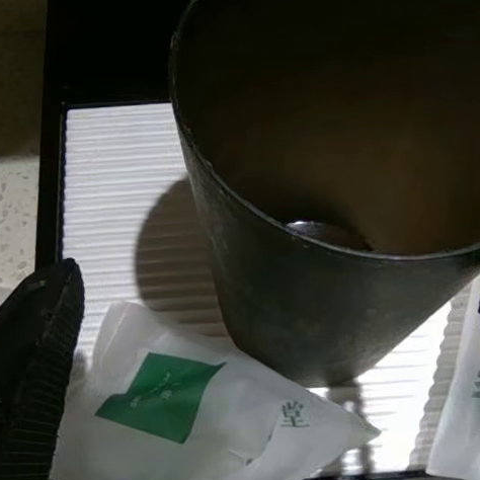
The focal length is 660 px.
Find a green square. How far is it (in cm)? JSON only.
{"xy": [154, 407], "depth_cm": 18.7}
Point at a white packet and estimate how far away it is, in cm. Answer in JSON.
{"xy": [194, 432], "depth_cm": 18.1}
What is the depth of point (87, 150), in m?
0.243
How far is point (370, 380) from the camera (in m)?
0.223
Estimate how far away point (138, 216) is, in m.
0.233
